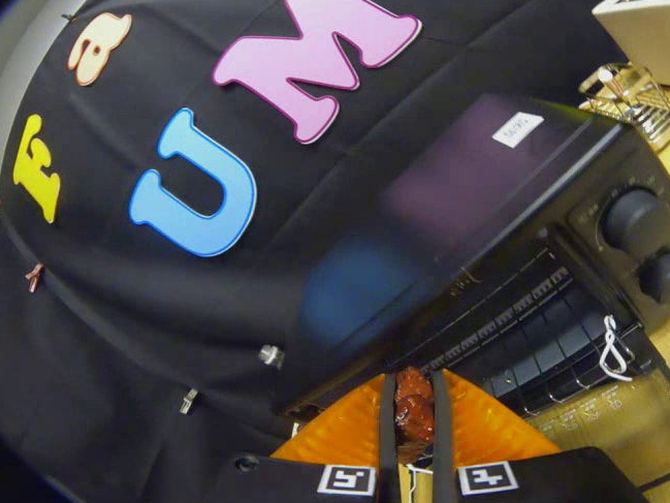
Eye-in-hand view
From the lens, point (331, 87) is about 595 mm away.
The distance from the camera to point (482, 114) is 253 mm.
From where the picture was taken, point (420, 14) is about 492 mm away.
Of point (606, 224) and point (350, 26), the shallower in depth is point (606, 224).
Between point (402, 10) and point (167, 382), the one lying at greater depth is point (167, 382).
